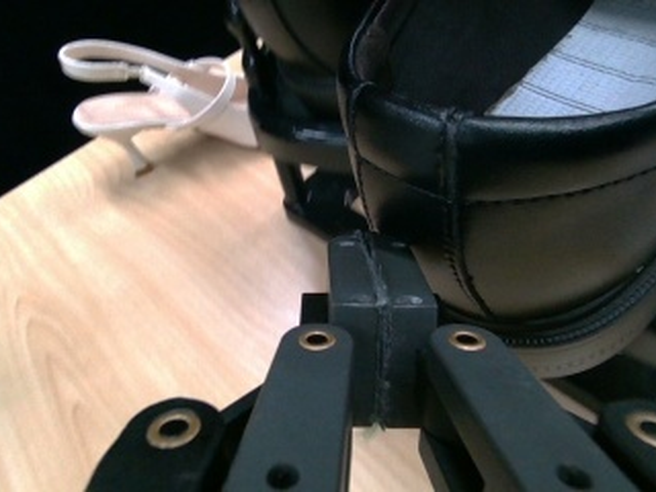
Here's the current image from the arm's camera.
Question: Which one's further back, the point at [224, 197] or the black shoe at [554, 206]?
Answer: point at [224, 197]

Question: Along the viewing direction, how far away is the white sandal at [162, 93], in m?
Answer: 0.348

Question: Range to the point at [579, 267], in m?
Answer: 0.089

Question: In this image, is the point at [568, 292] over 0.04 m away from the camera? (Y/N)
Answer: Y

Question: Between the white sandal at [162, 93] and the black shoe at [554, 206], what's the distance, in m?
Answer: 0.340

